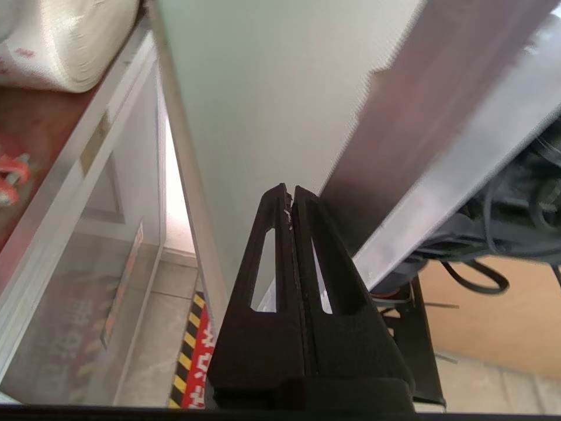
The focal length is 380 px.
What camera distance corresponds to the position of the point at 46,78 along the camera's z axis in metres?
0.398

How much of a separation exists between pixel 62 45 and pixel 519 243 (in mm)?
484

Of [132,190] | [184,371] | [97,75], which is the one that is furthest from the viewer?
[184,371]

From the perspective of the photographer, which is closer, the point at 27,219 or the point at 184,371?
the point at 27,219

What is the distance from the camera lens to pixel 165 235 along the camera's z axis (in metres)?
1.184

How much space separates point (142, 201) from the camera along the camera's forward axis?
82.5cm

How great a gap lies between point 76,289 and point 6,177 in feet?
0.669

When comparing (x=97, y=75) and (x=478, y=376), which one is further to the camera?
(x=478, y=376)

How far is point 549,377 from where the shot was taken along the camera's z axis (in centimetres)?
148.9

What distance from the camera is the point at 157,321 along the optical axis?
4.154ft

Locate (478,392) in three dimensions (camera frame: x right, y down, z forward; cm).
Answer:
(67.8, 62.5, 132.8)

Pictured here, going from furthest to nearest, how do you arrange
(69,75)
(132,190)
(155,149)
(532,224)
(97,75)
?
(155,149) → (132,190) → (97,75) → (69,75) → (532,224)

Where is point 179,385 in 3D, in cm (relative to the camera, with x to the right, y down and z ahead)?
(-31.7, 54.7, 115.5)

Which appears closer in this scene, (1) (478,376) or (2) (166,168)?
(2) (166,168)

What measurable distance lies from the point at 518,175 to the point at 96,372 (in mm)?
741

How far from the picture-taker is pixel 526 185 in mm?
295

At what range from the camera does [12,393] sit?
368 millimetres

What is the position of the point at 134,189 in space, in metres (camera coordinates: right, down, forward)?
(-0.285, -0.041, 0.719)

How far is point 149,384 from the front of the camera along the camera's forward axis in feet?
3.774

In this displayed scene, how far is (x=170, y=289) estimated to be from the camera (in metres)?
1.346

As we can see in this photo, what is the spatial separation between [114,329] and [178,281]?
0.601 m

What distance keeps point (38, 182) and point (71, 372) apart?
0.332 meters

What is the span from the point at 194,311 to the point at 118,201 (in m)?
0.782
